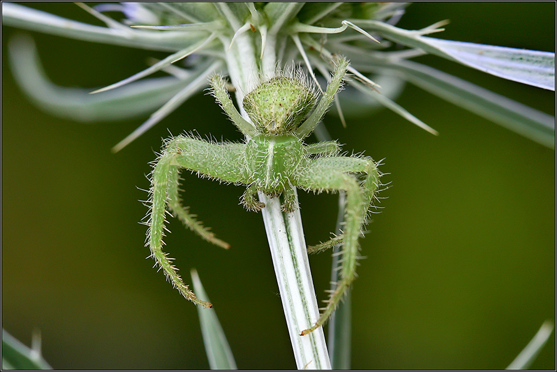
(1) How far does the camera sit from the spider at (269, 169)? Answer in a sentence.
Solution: The distance from the camera to the spider at (269, 169) is 0.036 meters.
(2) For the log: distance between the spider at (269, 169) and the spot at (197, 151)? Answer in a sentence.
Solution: Going straight from the spider at (269, 169) to the spot at (197, 151) covers 0.005 meters.
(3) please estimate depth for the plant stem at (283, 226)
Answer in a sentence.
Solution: The camera is separated from the plant stem at (283, 226) by 0.038 meters.
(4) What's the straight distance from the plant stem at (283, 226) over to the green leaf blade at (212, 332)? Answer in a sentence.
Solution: distance from the plant stem at (283, 226) to the green leaf blade at (212, 332) is roughly 0.018 meters
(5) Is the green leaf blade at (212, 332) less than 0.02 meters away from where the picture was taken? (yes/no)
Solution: no
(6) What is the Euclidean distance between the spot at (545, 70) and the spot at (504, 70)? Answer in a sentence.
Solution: The straight-line distance between the spot at (545, 70) and the spot at (504, 70) is 0.003 meters.
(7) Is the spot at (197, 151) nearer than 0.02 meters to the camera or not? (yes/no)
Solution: no
